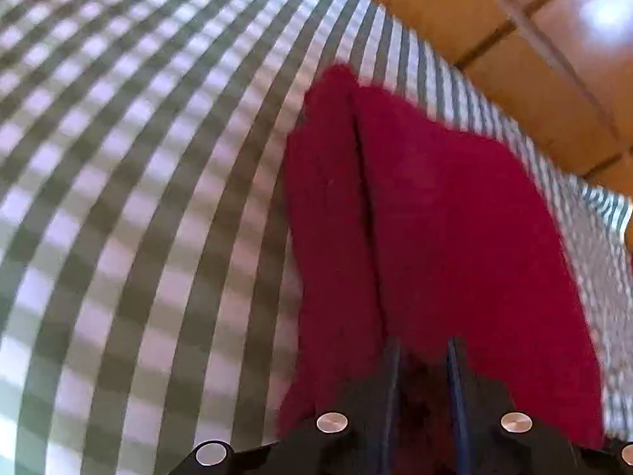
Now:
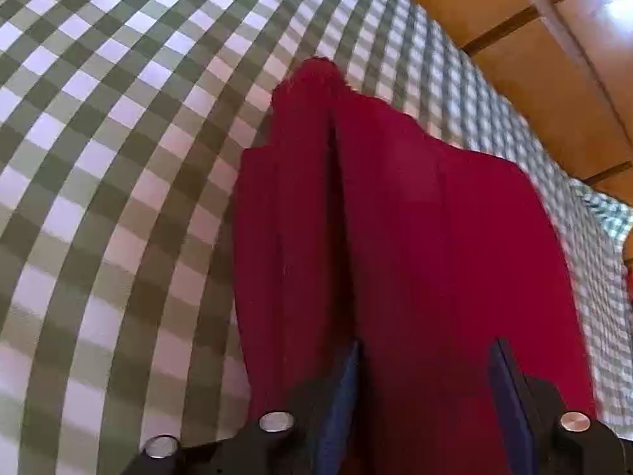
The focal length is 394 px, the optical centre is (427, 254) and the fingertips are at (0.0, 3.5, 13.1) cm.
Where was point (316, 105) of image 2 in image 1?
[342, 101]
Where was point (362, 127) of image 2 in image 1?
[381, 121]
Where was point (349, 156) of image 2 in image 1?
[371, 151]
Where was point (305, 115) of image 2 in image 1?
[334, 111]
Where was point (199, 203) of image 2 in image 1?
[247, 200]
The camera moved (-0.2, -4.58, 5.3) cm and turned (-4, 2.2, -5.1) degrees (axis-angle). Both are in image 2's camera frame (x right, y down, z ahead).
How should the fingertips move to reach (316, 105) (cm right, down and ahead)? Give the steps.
In image 1: (342, 101)
Lens distortion: too large to triangulate
Depth by eye ≈ 15.7 cm
Right of the camera ≈ -4.8 cm
Down from the camera ≈ -6.4 cm
From the fingertips = (right, down, depth) − fingertips = (-4.8, -6.4, 15.7) − (0.0, 3.5, 13.1) = (-4.8, -9.9, 2.6) cm
If I closed now, would that point be between the fingertips? no
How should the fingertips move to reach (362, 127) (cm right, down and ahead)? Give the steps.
In image 1: (381, 121)
Lens distortion: too large to triangulate
Depth by eye ≈ 15.5 cm
Right of the camera ≈ -2.7 cm
Down from the camera ≈ -5.2 cm
From the fingertips = (right, down, depth) − fingertips = (-2.7, -5.2, 15.5) − (0.0, 3.5, 13.1) = (-2.7, -8.7, 2.4) cm
If I closed now, would that point be between the fingertips? no
